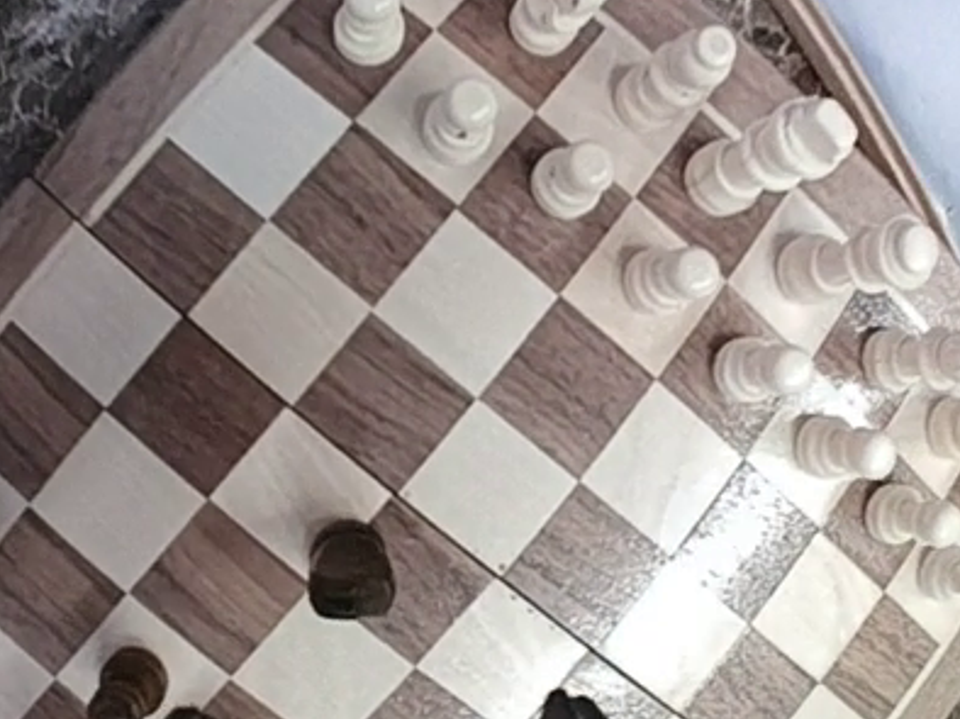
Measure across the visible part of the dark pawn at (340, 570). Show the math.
Actual size ≈ 1.5 cm
Opposite edges: (310, 570), (391, 570)
Apparent size = 391 - 310 = 81 px
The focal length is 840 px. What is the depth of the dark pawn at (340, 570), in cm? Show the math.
Depth = focal length × actual size / apparent size = 840 × 1.5 / 81 = 15.6 cm
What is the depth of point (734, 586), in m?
0.183
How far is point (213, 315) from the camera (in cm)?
18.4
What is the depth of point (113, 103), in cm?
18.7
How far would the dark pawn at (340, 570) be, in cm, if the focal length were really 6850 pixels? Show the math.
Depth = focal length × actual size / apparent size = 6850 × 1.5 / 81 = 126.9 cm
